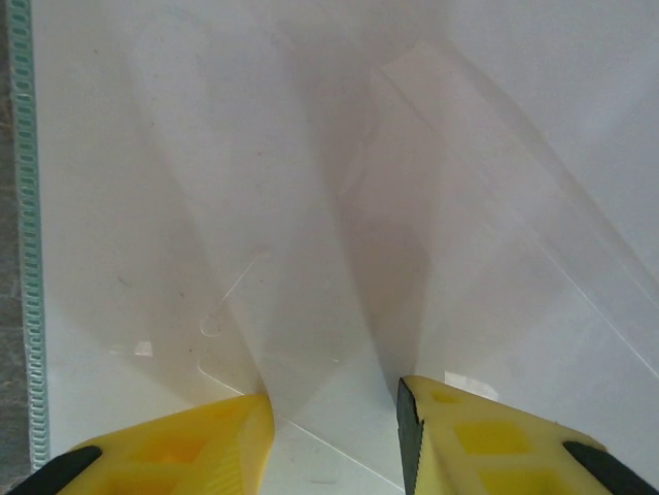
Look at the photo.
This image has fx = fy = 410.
<question>i need the depth for pixel <180, 373>
(Unit: centimetres)</question>
<answer>about 8.6 centimeters</answer>
<question>Is the white sheet at <206, 155> more than 20 centimeters from where the picture was taken?</question>
<answer>no</answer>
<question>Distance between pixel <583, 352> and pixel <567, 411> please
(Unit: centimetres)</question>
<answer>about 1.7 centimeters</answer>
<question>Report the depth value at pixel <21, 381>. (Unit: centimetres)</question>
<answer>about 8.4 centimeters</answer>
<question>Now determine: pixel <567, 411> or pixel <184, 99>, which is farther from the camera?</question>
<answer>pixel <567, 411></answer>
<question>Depth to pixel <242, 354>, please. (Unit: centimetres)</question>
<answer>about 8.6 centimeters</answer>
<question>Is the camera more than 7 centimeters away from pixel <588, 384>?</question>
<answer>yes</answer>
<question>Give me the range from the camera to pixel <583, 352>. (Unit: centimetres)</question>
<answer>about 9.5 centimeters</answer>
